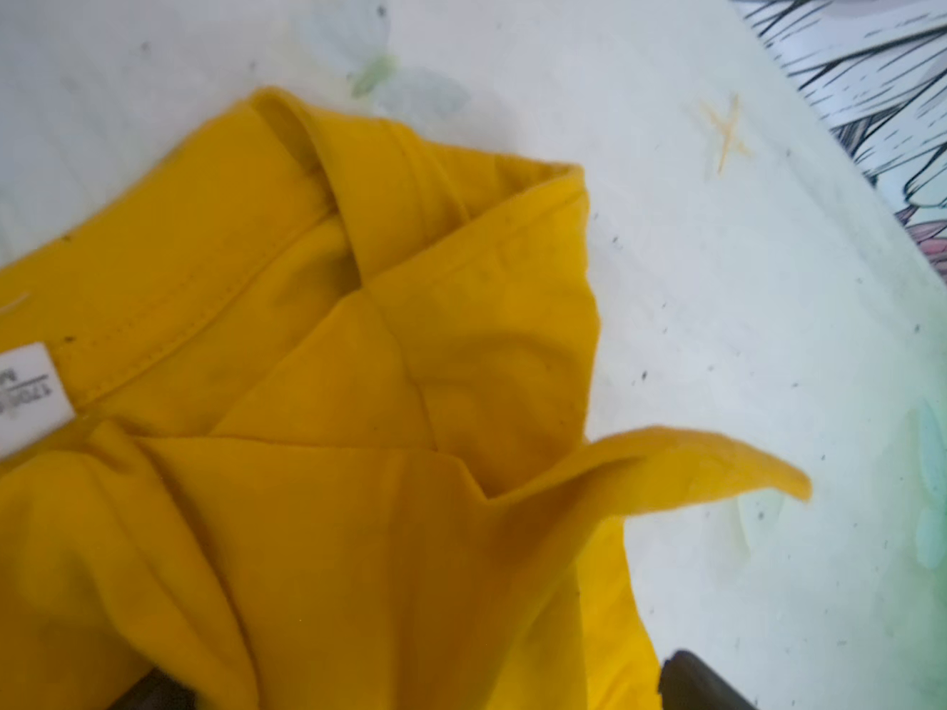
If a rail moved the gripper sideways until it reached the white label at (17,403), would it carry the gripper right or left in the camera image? left
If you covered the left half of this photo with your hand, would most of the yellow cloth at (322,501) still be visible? no
